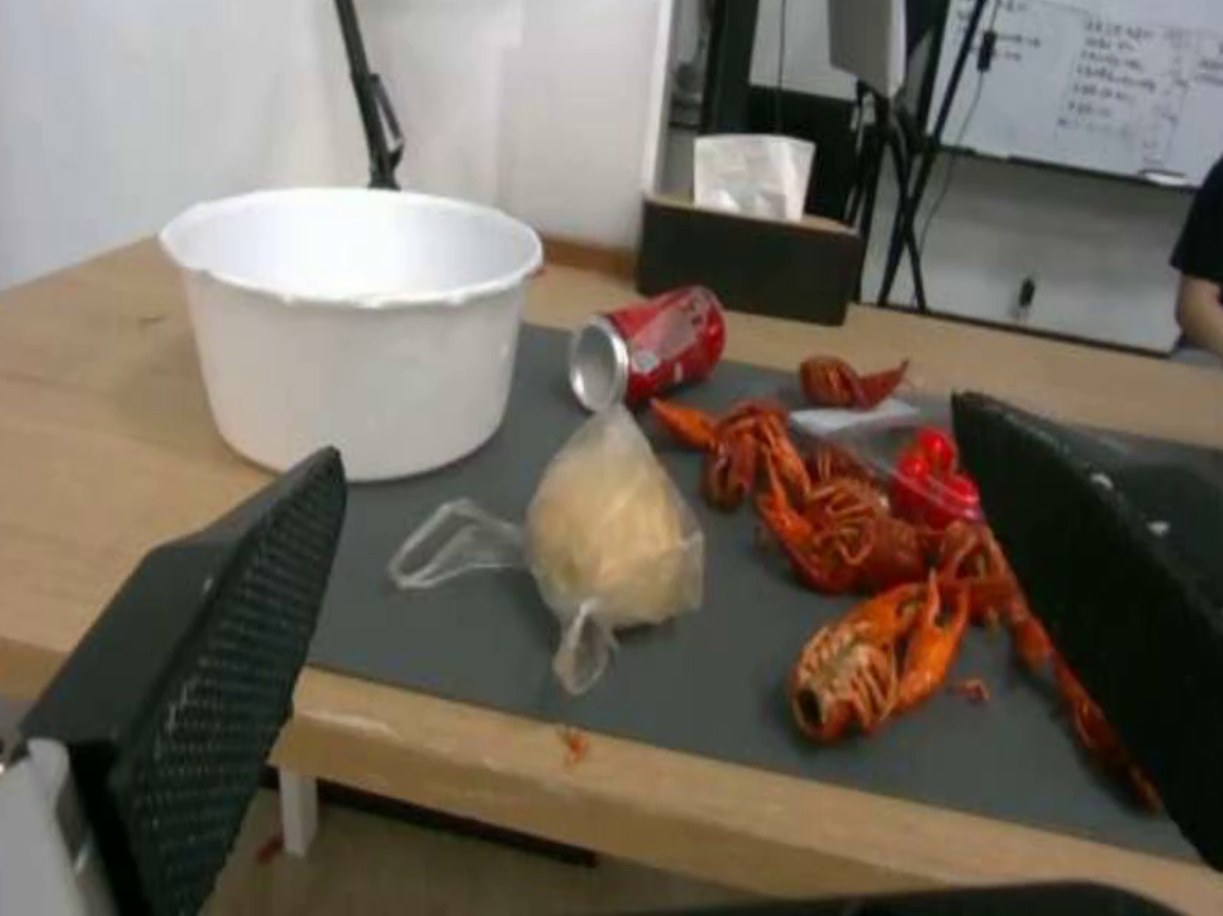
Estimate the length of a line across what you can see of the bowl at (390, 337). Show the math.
Real size ≈ 18.9 cm
Opposite edges: (187, 309), (515, 355)
Size in the image = √((515 - 187)² + (355 - 309)²) = 331 px
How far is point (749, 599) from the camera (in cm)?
37.8
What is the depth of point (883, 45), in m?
1.291
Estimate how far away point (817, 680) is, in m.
0.294
